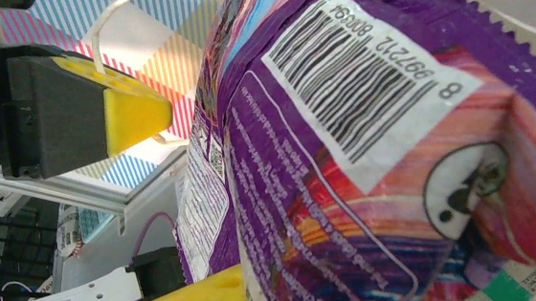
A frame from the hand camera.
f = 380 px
> What is the depth value of the white label near column 370, row 92?
(1) 5.1 cm
(2) 10.0 cm
1
> Distance, the packet near column 386, row 149 to the white label near column 370, row 92?
0.9 cm.
> width of the white label near column 370, row 92?
1.8 cm.
